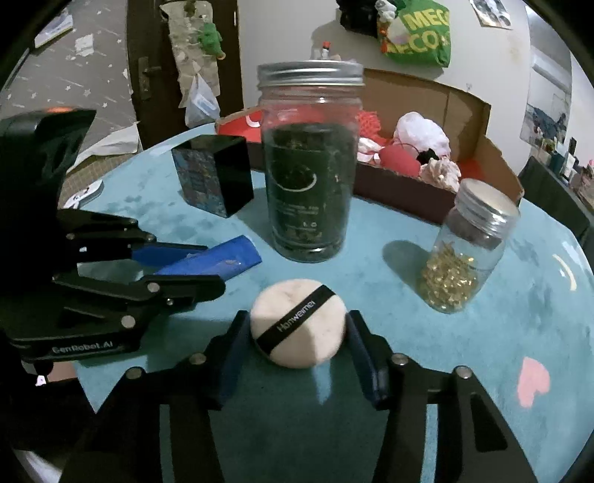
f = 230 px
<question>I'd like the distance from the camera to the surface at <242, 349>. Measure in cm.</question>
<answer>10.0</answer>
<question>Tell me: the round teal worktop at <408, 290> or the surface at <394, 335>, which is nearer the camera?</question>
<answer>surface at <394, 335></answer>
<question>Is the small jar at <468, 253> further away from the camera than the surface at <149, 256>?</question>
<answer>No.</answer>
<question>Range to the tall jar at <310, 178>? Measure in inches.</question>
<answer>4.5</answer>
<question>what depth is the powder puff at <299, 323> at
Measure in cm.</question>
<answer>11.3</answer>
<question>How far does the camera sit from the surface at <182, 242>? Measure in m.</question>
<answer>0.178</answer>
